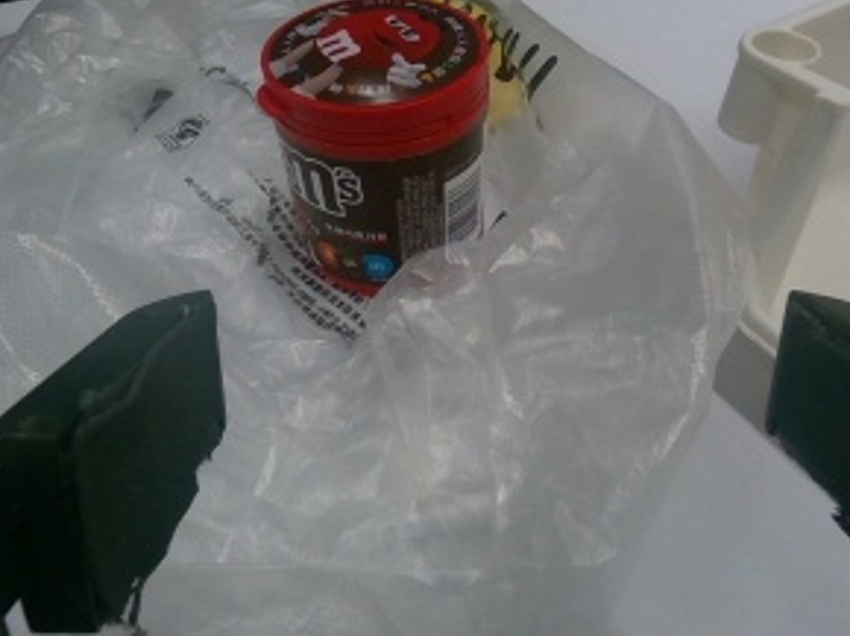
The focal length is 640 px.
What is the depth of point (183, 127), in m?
0.260
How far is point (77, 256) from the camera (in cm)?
16.1
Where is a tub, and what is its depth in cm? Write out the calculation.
Position in the image: (385, 145)
Opposite edges: (286, 169), (487, 104)
Apparent size = √((487 − 286)² + (169 − 104)²) = 211 px
Actual size ≈ 6.0 cm
Distance = focal length × actual size ÷ apparent size = 640 × 6.0 ÷ 211 = 18.2 cm
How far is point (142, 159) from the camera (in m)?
0.248
